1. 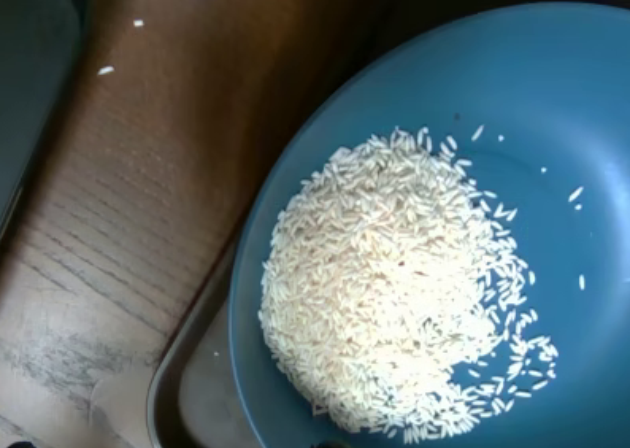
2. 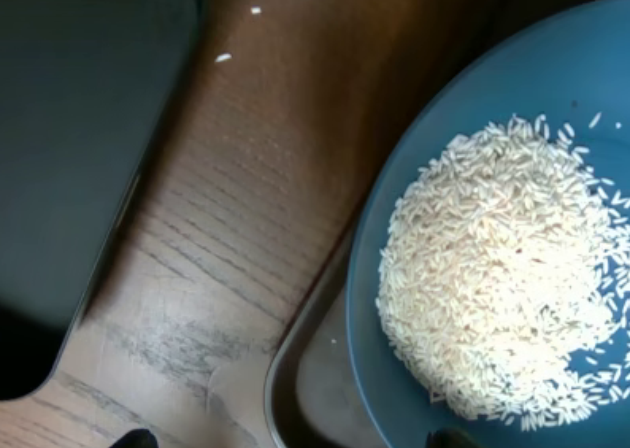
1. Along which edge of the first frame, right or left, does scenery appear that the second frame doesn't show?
right
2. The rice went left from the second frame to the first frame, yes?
yes
